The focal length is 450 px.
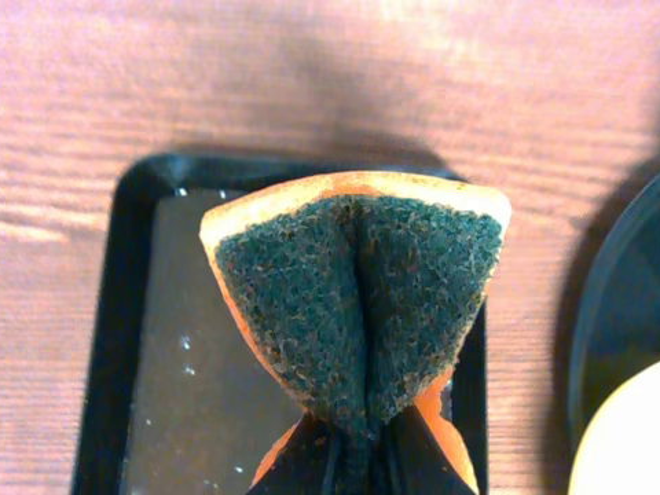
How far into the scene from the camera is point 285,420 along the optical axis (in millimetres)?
243

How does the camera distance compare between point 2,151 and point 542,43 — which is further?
point 542,43

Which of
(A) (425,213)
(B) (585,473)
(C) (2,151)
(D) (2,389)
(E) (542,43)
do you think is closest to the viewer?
(A) (425,213)

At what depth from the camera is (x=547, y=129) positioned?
0.28 meters

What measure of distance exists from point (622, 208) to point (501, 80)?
116 millimetres

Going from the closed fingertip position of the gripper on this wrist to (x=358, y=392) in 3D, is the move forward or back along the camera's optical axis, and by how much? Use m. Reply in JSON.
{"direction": "back", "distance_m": 0.018}

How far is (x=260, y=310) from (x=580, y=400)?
24.0 centimetres

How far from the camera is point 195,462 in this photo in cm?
23.8

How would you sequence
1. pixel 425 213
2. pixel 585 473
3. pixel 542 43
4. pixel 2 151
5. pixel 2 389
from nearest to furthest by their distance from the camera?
pixel 425 213
pixel 585 473
pixel 2 389
pixel 2 151
pixel 542 43

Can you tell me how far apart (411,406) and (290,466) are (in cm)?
2.7

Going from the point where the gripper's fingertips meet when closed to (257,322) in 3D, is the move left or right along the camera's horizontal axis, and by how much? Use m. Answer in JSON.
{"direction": "left", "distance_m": 0.018}

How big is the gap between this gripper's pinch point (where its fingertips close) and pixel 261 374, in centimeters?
16.2

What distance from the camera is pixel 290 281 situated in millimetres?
75

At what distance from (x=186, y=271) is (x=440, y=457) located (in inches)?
8.54

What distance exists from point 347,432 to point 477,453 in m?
0.17

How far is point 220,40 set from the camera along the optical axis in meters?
0.29

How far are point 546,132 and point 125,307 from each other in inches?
10.73

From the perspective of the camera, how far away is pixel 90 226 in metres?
0.26

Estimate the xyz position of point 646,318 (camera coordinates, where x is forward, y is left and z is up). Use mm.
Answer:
(259, -194, -44)

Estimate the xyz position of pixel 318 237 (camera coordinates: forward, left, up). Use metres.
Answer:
(0.076, 0.002, 0.002)

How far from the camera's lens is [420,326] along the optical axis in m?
0.08

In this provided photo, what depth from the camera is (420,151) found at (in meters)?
0.28

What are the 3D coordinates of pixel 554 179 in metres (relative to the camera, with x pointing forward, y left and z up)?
(0.278, -0.145, 0.044)

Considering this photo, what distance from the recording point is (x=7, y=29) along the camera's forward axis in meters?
0.28

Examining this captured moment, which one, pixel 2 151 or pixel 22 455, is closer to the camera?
pixel 22 455

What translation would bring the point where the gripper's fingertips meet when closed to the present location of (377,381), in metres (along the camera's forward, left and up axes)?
(-0.017, -0.002, 0.010)

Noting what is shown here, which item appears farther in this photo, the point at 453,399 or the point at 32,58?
the point at 32,58
